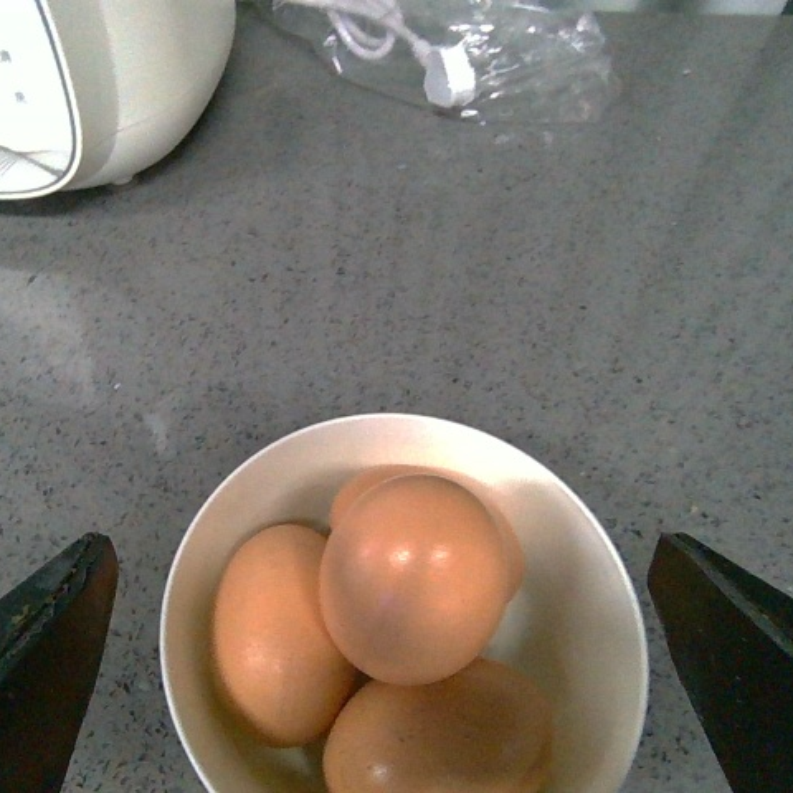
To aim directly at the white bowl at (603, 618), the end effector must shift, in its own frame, down.
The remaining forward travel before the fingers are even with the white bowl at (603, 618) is 40 millimetres.
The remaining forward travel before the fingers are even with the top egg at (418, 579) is 21 millimetres.
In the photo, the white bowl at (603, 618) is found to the right of the gripper.
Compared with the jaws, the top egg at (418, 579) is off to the right.
